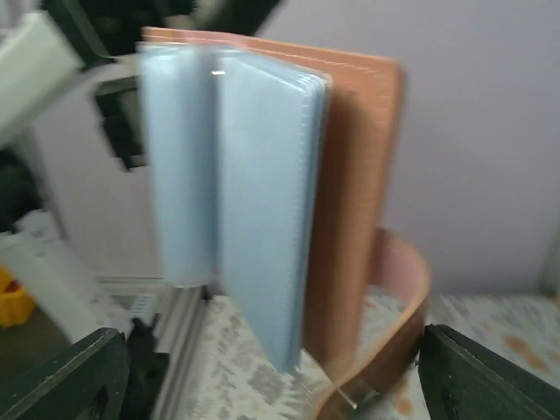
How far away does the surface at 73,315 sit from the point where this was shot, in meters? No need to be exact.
0.44 meters
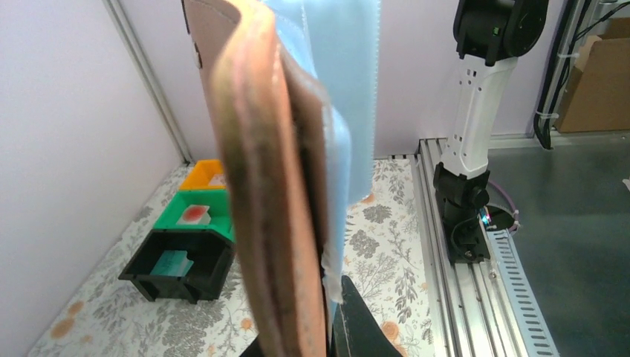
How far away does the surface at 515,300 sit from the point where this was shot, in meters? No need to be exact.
0.51 meters
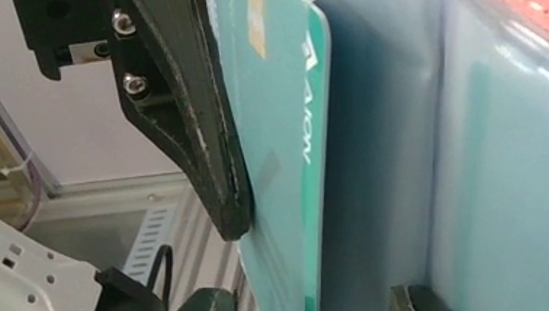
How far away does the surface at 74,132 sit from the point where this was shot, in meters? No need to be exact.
0.76 meters
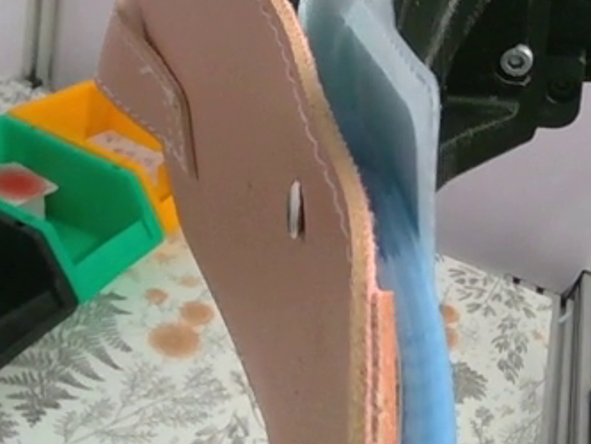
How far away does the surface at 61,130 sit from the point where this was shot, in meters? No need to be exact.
0.79 meters
